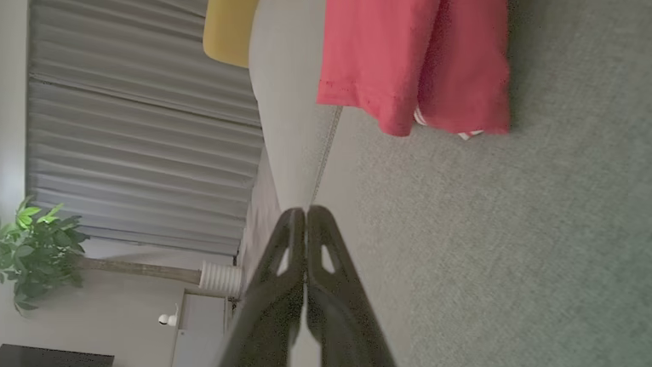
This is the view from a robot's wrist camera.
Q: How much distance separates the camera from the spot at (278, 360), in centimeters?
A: About 6.8 centimeters.
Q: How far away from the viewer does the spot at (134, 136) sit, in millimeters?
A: 3772 millimeters or so.
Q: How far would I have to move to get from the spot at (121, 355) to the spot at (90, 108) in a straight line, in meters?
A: I'd say 2.130 meters.
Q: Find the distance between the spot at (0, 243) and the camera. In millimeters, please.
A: Close to 3092 millimeters.
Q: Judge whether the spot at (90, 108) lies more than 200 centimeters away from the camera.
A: Yep.
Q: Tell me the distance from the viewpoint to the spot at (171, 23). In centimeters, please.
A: Around 345.0 centimeters.
